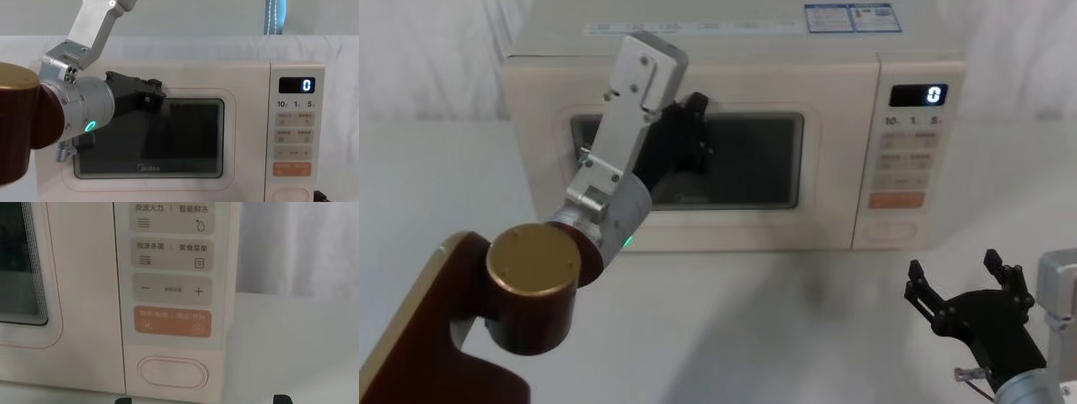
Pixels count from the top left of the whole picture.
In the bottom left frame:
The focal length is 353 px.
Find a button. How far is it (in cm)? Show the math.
Location: (171, 372)
Opposite edges: (136, 368), (207, 375)
Size in the image = sqrt((207 - 136)^2 + (375 - 368)^2) = 71 px
Real size: about 5.8 cm
Depth = focal length * real size / size in the image = 353 * 5.8 / 71 = 28.8 cm
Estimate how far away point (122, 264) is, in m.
0.25
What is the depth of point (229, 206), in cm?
22.8
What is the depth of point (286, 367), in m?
0.36
